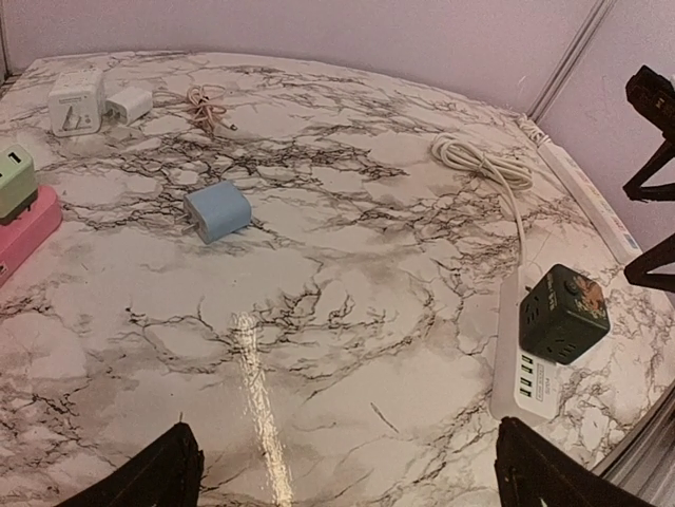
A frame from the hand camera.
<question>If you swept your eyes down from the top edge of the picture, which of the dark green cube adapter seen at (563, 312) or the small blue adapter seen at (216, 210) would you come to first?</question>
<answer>The small blue adapter</answer>
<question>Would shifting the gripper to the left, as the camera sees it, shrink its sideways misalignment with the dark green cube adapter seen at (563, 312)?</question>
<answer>No</answer>
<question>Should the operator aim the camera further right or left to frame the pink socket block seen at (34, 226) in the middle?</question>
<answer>Left</answer>
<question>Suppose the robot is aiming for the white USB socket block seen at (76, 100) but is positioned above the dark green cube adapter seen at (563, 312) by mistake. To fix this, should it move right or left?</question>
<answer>Left</answer>
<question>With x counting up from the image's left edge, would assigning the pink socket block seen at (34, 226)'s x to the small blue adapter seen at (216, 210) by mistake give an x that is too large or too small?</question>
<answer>Too small</answer>
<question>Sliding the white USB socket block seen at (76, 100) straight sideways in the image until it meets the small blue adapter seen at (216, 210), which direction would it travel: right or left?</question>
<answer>Right</answer>
